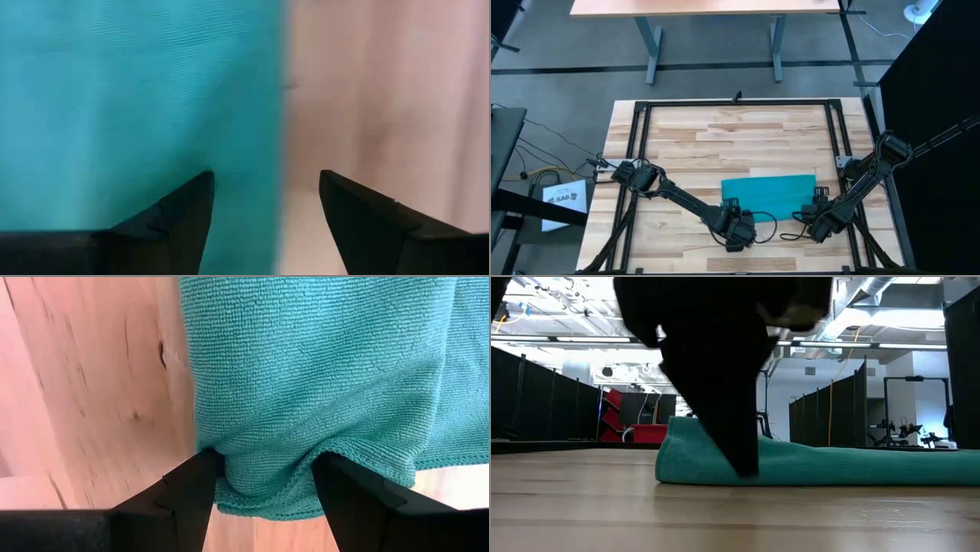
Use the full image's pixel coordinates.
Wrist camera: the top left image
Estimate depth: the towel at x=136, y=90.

12.1cm

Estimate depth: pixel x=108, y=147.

12.4cm

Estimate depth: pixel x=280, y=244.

12.6cm

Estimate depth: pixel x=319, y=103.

12.0cm

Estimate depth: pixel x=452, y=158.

11.2cm

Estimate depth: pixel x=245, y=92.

12.0cm

